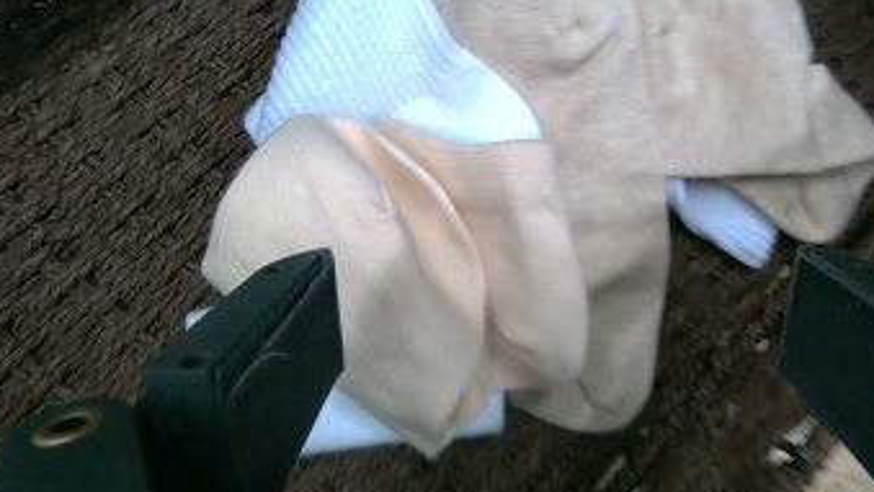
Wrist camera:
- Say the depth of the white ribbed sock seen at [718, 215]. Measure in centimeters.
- around 19.9 cm
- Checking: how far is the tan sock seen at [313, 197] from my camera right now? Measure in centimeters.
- around 14.0 cm
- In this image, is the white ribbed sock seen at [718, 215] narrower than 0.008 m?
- nope
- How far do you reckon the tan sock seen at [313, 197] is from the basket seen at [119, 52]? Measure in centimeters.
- around 9.7 cm
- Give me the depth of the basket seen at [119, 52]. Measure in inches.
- around 7.0 in
